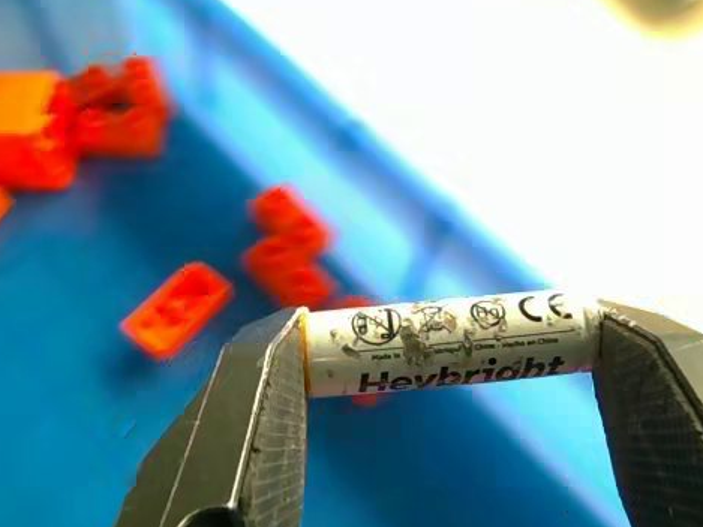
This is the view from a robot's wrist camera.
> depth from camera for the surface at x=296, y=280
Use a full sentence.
From where the picture was taken, the surface at x=296, y=280 is about 19.4 centimeters away.
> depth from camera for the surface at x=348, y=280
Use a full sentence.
From where the picture was taken, the surface at x=348, y=280 is about 20.0 centimeters away.
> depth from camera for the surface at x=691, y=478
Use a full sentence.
From where the picture was taken, the surface at x=691, y=478 is about 6.4 centimeters away.
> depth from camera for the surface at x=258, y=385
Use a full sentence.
From where the picture was taken, the surface at x=258, y=385 is about 7.3 centimeters away.
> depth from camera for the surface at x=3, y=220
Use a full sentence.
From where the picture was taken, the surface at x=3, y=220 is about 20.2 centimeters away.
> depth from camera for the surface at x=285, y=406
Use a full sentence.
From where the picture was taken, the surface at x=285, y=406 is about 8.0 centimeters away.
